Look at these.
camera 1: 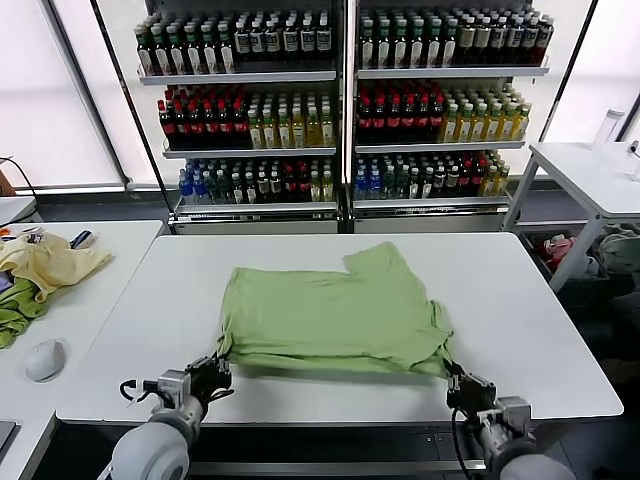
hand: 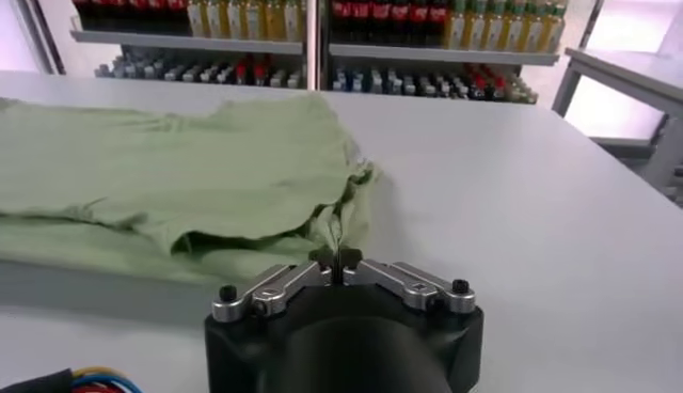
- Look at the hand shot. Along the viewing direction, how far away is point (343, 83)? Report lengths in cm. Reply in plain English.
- The z-distance from the camera to point (343, 83) is 142 cm.
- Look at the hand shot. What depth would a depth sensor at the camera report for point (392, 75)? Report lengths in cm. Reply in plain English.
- Point (392, 75) lies at roughly 143 cm from the camera.
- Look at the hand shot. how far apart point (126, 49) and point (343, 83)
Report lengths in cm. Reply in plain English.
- distance from point (126, 49) to point (343, 83) is roughly 101 cm
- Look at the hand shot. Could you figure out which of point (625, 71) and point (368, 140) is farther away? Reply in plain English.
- Comparing point (625, 71) with point (368, 140), the object at greater depth is point (625, 71).
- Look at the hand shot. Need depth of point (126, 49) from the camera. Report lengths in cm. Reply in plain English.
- The distance from the camera to point (126, 49) is 157 cm.
